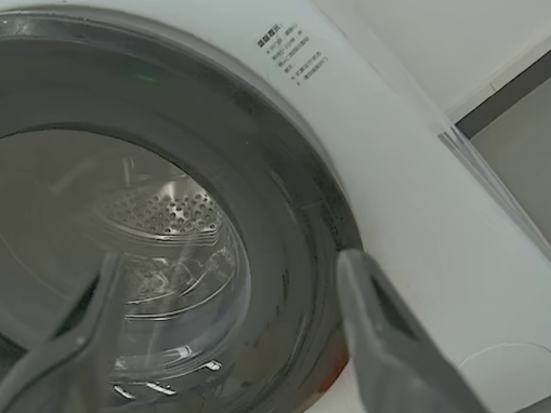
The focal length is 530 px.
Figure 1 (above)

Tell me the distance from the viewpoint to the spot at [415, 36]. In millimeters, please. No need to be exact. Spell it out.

nine hundred eighty-three millimetres

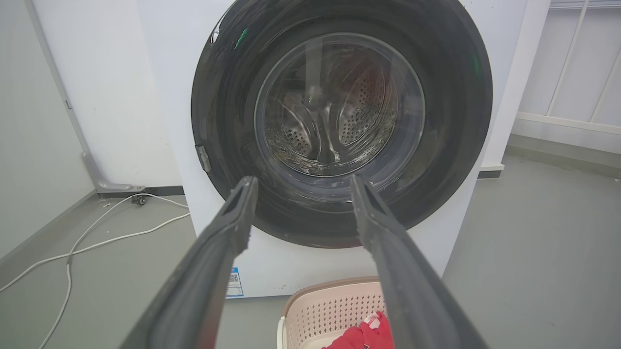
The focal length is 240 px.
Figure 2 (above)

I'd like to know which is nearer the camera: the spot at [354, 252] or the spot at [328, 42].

the spot at [328, 42]

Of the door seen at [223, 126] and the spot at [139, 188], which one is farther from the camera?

the spot at [139, 188]

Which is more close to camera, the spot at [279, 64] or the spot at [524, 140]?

the spot at [279, 64]

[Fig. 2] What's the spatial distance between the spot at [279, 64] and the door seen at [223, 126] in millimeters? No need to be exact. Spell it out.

one hundred thirty-seven millimetres

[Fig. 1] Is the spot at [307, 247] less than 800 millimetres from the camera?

yes

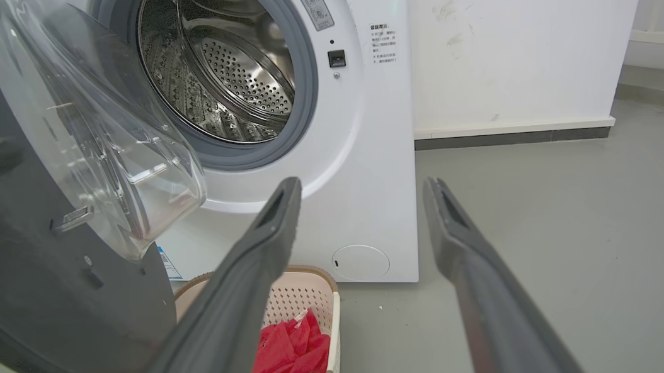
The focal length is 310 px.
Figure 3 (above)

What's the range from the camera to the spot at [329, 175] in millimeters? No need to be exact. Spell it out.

five hundred nine millimetres

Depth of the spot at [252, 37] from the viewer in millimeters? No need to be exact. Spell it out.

seven hundred eighty-five millimetres

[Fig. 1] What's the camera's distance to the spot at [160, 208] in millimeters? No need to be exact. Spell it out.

five hundred twenty-one millimetres

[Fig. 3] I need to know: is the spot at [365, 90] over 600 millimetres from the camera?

no

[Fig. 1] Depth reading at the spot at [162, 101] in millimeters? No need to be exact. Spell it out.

three hundred seventy millimetres

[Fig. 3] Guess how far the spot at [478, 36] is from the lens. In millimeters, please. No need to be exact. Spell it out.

eight hundred fifty-six millimetres

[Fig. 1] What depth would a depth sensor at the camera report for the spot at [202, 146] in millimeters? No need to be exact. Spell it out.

three hundred ninety-five millimetres

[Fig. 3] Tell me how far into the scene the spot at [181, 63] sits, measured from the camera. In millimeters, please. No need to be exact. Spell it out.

eight hundred nineteen millimetres

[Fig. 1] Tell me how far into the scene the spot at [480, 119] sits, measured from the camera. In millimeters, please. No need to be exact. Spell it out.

one thousand fifty-six millimetres

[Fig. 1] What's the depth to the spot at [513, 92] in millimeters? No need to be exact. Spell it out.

one thousand twenty-seven millimetres

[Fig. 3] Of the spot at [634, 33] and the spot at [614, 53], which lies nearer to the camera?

the spot at [614, 53]

